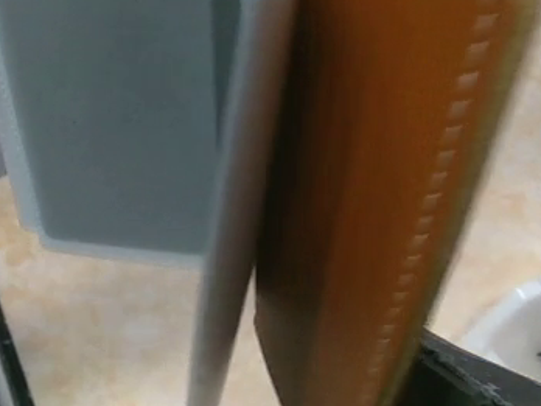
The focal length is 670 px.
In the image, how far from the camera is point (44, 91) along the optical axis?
146mm

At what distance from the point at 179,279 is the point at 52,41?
16.36 inches

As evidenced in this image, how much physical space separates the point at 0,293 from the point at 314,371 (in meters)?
0.498

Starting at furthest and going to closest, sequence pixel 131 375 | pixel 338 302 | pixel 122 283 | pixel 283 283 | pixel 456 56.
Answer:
pixel 122 283 → pixel 131 375 → pixel 283 283 → pixel 338 302 → pixel 456 56

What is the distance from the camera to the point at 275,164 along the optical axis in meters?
0.119

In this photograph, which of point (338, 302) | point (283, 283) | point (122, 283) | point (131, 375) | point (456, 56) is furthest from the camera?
point (122, 283)

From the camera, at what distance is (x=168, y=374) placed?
0.484m

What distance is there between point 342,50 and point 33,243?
0.542 m

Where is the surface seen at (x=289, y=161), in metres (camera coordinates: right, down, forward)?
(0.003, -0.007, 0.113)

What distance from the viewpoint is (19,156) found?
158 millimetres

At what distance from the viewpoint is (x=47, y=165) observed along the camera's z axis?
15.8cm

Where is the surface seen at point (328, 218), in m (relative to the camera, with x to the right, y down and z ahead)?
(0.008, 0.002, 0.099)

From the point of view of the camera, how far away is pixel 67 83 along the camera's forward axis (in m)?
0.144

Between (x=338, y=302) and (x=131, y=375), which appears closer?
(x=338, y=302)

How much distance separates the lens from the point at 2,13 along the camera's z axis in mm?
136

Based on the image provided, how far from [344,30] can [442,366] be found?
0.053m

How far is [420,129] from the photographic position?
7.3 centimetres

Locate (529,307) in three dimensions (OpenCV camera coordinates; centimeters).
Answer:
(14.8, 6.1, 42.1)

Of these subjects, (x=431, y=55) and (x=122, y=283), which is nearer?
(x=431, y=55)

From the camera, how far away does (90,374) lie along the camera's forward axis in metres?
0.488

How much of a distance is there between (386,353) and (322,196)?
0.025 m
